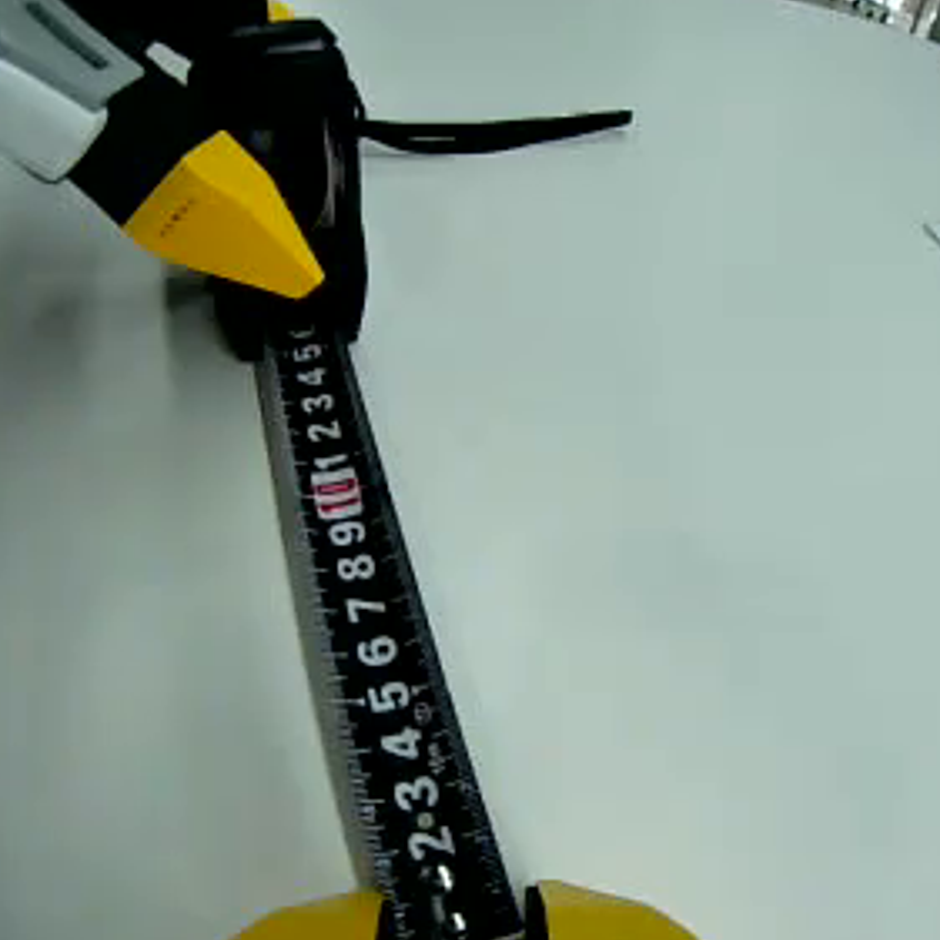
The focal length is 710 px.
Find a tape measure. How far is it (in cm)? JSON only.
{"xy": [423, 831], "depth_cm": 11.9}
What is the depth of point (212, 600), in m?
0.155
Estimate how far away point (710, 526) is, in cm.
17.2
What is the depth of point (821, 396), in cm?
20.0
